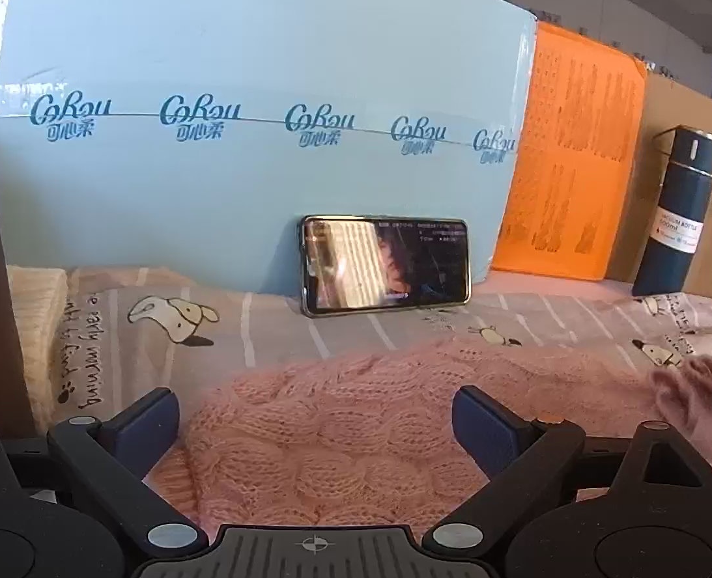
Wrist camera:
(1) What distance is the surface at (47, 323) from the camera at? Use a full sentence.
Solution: Seen from the camera, the surface at (47, 323) lies at a depth of 192 millimetres.
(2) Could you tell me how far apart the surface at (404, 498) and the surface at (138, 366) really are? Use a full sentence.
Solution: The surface at (404, 498) and the surface at (138, 366) are 140 millimetres apart.
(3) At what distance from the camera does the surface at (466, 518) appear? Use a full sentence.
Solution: The image puts the surface at (466, 518) at a depth of 67 millimetres.
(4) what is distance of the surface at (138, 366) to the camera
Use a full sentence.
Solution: The depth at the surface at (138, 366) is 221 millimetres.
